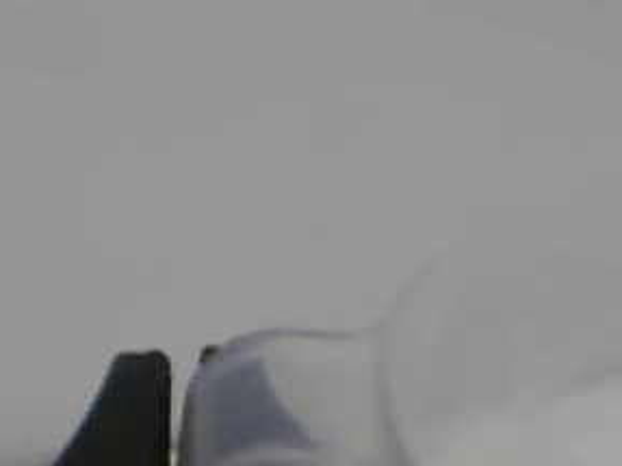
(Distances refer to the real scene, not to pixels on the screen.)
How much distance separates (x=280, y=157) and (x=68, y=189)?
78 millimetres

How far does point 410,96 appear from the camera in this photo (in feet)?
1.343

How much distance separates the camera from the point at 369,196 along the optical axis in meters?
0.424

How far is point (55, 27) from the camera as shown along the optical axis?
360mm

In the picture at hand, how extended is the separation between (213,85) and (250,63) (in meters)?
0.015

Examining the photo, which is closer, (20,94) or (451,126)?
(20,94)

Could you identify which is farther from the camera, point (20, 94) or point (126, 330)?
point (126, 330)

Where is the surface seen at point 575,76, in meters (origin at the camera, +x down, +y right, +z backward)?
(-0.058, 0.096, -0.424)

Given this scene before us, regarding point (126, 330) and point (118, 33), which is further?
point (126, 330)

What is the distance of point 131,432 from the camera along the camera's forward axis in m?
0.099

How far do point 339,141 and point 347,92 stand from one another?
0.064ft

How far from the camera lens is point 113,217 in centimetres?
39.8

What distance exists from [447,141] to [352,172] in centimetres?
3.7

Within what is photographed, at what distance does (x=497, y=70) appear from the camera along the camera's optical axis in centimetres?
41.4

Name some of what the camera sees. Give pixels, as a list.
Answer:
- rice scoop (267, 402)

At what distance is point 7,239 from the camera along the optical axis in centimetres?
39.0

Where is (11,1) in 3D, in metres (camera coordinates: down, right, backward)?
(-0.075, -0.096, -0.352)

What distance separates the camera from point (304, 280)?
1.419ft
